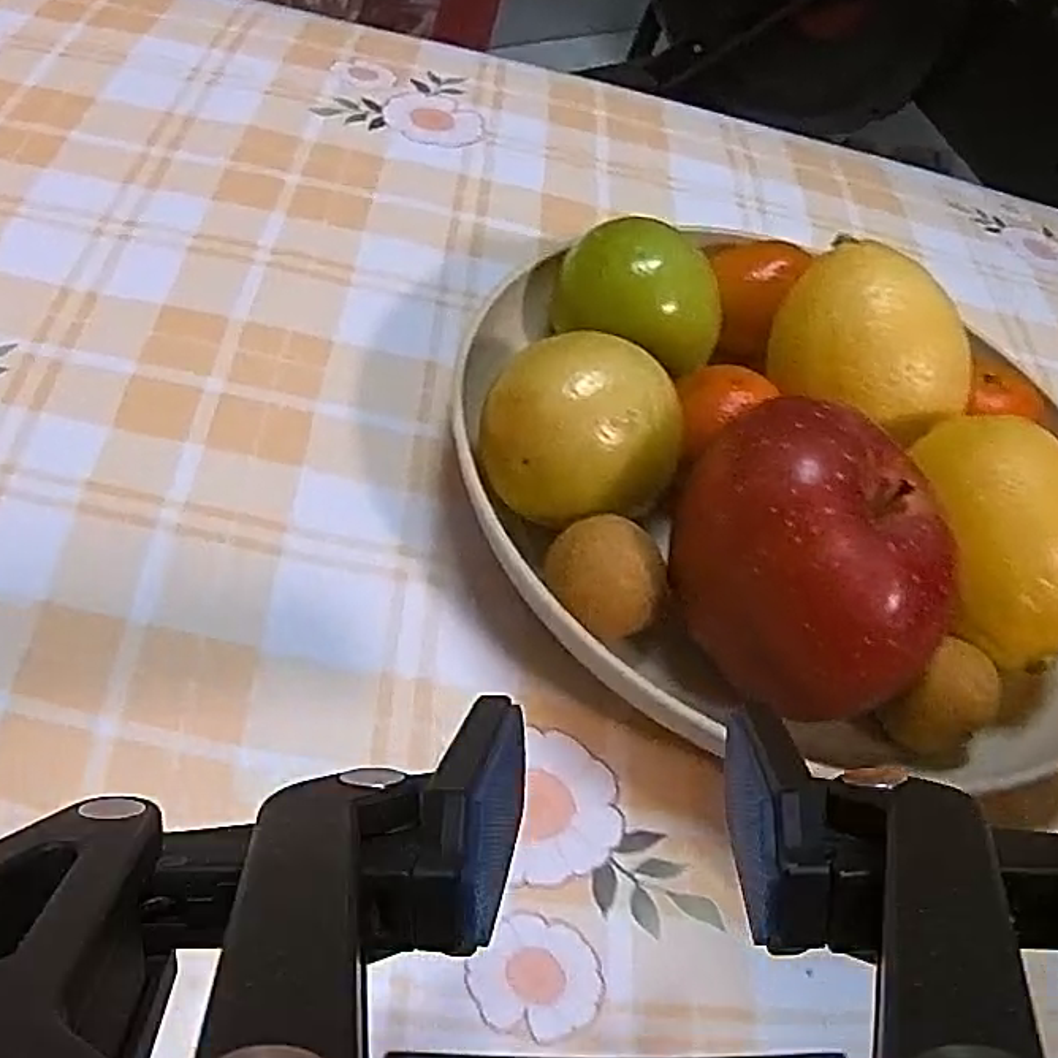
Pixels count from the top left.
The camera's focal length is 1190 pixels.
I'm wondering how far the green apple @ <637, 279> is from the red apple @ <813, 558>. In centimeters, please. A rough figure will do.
About 10 cm.
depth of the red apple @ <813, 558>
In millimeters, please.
Looks like 227 mm.
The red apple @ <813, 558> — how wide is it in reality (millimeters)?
Close to 58 mm.
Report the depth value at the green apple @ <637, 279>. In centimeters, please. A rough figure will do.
About 30 cm.
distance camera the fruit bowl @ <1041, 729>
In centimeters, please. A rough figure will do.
Maybe 27 cm.
